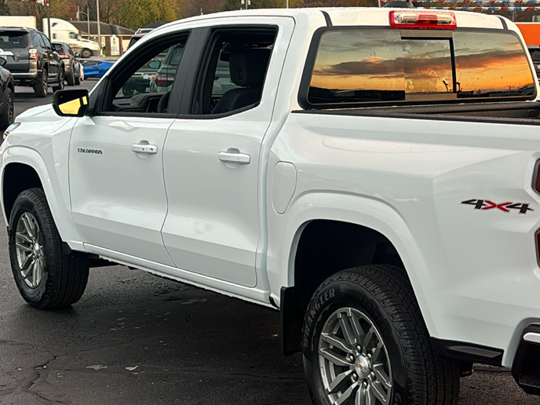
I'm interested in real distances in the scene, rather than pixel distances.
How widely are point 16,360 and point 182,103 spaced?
174cm

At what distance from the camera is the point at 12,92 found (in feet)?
65.6

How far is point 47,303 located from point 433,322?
12.2 feet

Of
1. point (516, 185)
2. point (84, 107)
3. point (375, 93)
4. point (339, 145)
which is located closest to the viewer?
point (516, 185)

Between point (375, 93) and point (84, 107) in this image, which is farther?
point (84, 107)

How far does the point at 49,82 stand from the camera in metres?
31.1

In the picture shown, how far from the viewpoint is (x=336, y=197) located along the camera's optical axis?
13.9ft

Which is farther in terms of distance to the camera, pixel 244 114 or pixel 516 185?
pixel 244 114

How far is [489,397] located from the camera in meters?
5.01

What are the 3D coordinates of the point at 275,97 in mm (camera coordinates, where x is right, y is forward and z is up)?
(25, 4791, 493)

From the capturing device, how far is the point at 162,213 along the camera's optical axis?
553 centimetres

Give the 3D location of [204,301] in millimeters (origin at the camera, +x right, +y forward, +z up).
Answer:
(-443, 7134, -678)

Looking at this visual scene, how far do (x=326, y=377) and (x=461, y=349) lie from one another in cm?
90

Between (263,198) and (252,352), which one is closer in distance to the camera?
(263,198)

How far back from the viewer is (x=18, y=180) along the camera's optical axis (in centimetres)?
733

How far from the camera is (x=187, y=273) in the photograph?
5402mm

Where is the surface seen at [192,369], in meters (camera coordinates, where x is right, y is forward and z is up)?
(-0.41, 5.61, -0.90)

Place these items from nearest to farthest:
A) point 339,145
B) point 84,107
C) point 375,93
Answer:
point 339,145
point 375,93
point 84,107

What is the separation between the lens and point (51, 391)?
535 centimetres

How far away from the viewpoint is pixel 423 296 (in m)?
3.83

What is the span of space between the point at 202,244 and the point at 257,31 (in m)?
1.11

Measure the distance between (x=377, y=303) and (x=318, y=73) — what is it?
1.35 m

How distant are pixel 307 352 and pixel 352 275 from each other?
1.67 ft
